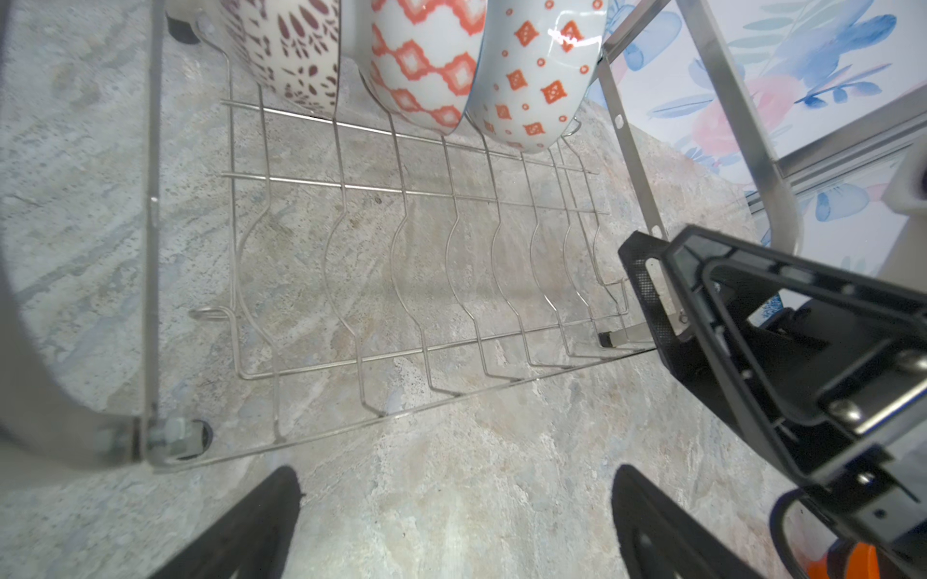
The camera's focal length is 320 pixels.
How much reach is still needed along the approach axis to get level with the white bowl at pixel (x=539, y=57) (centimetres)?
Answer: roughly 13.4 centimetres
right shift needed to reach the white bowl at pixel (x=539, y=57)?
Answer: yes
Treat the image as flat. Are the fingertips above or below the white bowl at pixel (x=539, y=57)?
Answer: below
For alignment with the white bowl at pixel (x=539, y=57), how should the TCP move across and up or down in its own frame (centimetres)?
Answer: right: 4.4 centimetres, up: 11.5 centimetres
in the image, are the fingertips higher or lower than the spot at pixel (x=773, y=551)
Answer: higher
